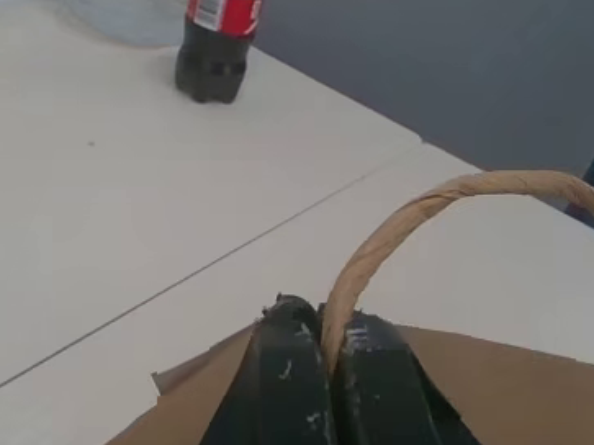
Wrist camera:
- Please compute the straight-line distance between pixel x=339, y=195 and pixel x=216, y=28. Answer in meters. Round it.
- 0.17 meters
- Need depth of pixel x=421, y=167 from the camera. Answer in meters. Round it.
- 0.58 meters
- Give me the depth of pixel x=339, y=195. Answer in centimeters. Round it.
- 50 centimeters
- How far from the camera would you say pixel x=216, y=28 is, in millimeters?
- 526 millimeters
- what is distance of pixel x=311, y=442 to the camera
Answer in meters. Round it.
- 0.06 meters
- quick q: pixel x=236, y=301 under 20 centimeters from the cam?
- no
